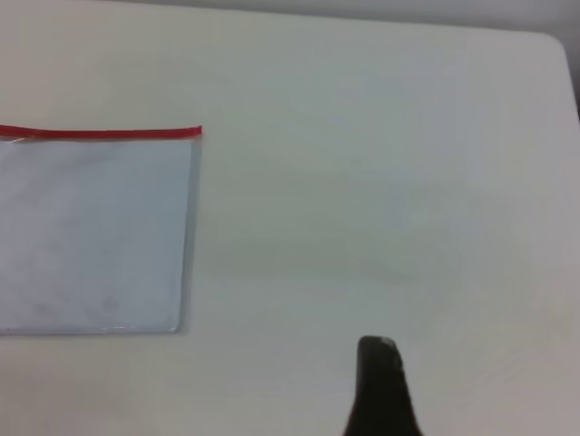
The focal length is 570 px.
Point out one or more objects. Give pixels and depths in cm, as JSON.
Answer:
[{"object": "bag", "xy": [81, 234], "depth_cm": 57.4}]

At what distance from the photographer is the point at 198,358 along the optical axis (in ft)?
1.685

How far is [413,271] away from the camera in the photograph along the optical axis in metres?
0.558

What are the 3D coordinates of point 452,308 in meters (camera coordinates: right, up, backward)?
(0.152, -0.085, -0.540)

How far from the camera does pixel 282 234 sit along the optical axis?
1.894ft

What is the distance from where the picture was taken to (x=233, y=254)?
566mm

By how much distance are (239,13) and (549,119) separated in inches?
15.62

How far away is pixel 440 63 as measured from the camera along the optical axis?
0.698 m

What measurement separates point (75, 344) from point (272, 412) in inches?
7.45

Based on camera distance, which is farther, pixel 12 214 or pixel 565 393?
pixel 12 214

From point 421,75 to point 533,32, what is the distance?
18.0cm

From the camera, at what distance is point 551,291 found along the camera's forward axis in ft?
1.803

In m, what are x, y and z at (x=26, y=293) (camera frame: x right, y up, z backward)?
(-0.250, -0.072, -0.543)

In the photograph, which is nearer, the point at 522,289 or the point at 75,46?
the point at 522,289

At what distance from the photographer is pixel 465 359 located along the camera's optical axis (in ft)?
1.693

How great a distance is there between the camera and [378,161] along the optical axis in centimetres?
62.4

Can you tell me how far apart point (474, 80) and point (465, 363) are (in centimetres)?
34.3

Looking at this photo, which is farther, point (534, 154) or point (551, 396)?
point (534, 154)
